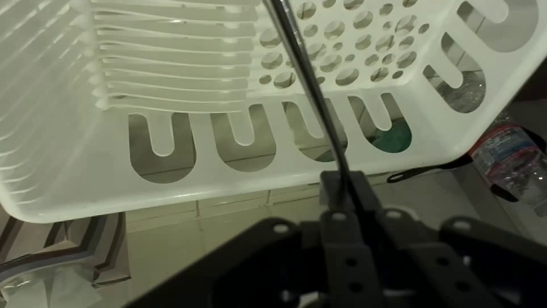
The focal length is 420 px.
(1) Depth reading at the point at (59, 268)? Use centimetres. Round it. Number only.
Solution: 37
(2) If you stretched a string from the point at (389, 186) straight to the point at (75, 236), how long would it be? Use centimetres. Round it. Number only.
Solution: 53
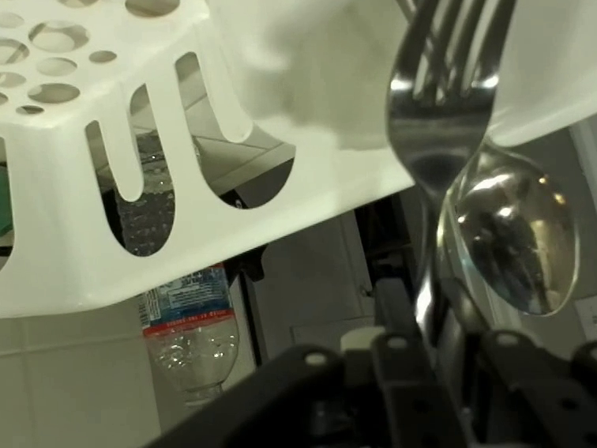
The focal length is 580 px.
(3) Depth reading at the point at (119, 311)? Use centimetres. Round it. Number only.
Solution: 62
(4) If you stretched a string from the point at (210, 84) straight to the fork seen at (441, 134), how long would it be? Use centimetres. Round it. Number only.
Solution: 15
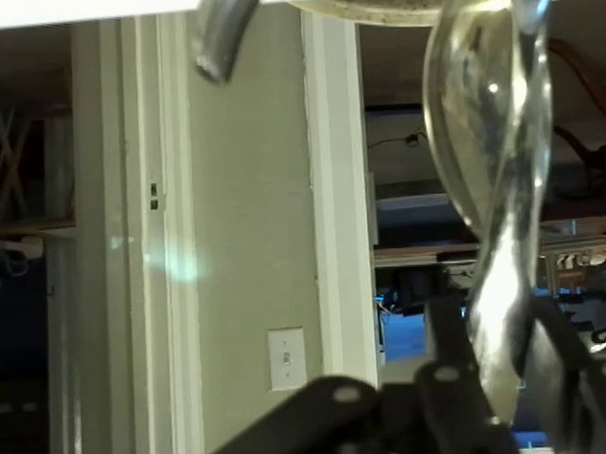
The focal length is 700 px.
(5) Depth reading at the point at (477, 328)? Use centimetres. Round it. Number only.
Solution: 15
(6) If you stretched a string from the point at (95, 363) straight to the point at (23, 351), how long would it be? Use centimetres. Round it. Number only.
Solution: 180
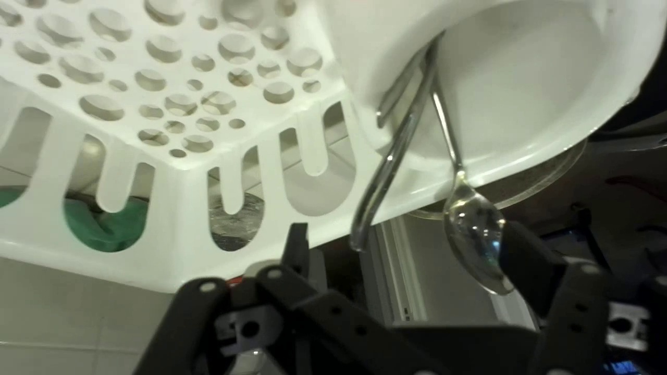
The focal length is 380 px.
(7) Depth reading at the white plastic cutlery cup seen at (527, 78)? Use centimetres. Round it. Number only.
Solution: 21
(8) If you stretched a string from the white plastic dish rack seen at (180, 223) straight to the longer silver utensil seen at (386, 172), how long would it be? Use centimetres. Round it. Number only.
Solution: 21
